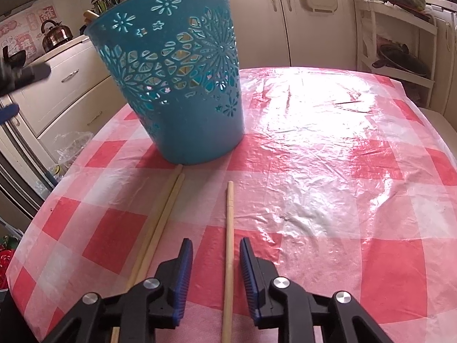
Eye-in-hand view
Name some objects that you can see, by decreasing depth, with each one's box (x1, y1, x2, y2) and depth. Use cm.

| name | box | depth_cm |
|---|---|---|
| white cabinet | [38, 76, 126, 161] | 102.3 |
| clear plastic bag | [54, 132, 94, 174] | 84.9 |

